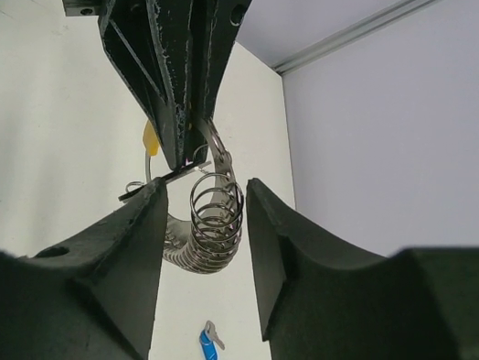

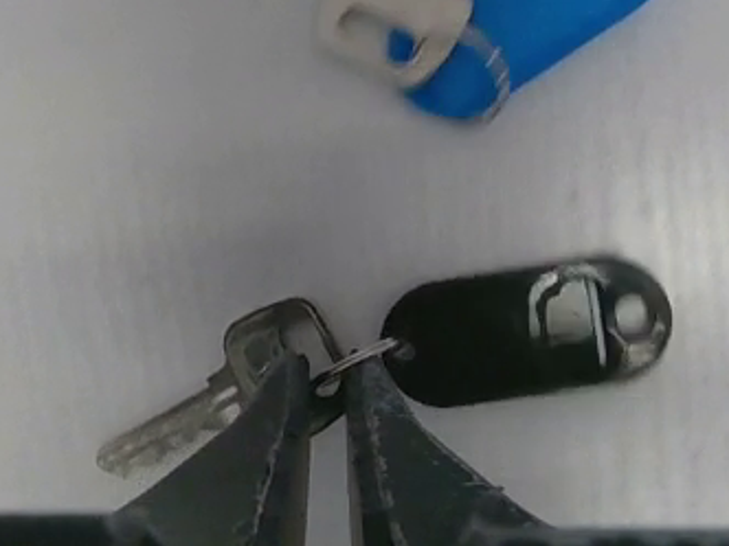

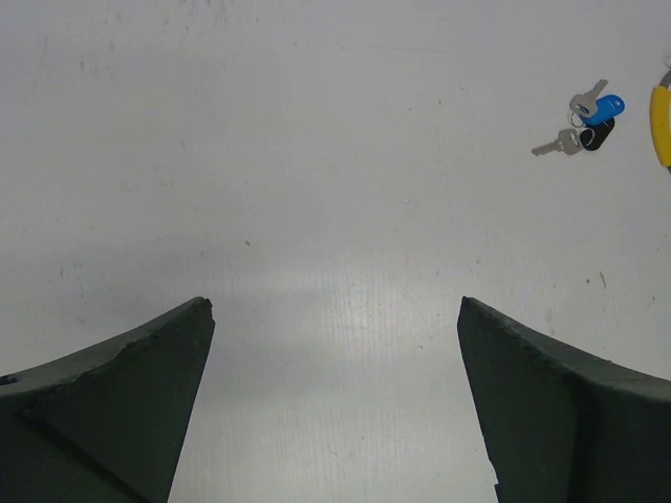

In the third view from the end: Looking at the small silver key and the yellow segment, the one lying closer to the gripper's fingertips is the yellow segment.
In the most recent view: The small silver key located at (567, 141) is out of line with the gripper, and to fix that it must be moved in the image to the left.
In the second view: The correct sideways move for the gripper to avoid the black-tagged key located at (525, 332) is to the left.
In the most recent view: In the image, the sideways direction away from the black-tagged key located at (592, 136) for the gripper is left.
